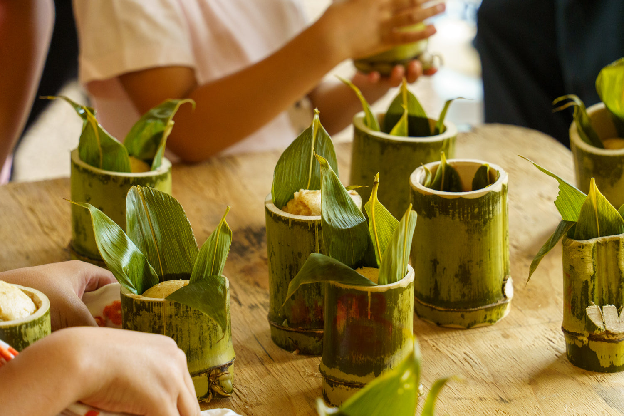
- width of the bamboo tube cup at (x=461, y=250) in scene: 7 cm
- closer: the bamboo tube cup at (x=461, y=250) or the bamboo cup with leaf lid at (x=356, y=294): The bamboo cup with leaf lid
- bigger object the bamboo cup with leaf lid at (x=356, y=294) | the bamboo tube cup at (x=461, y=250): The bamboo cup with leaf lid
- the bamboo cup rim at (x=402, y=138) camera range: 84 cm
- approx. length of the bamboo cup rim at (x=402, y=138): 9 cm
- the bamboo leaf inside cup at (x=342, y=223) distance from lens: 67 cm
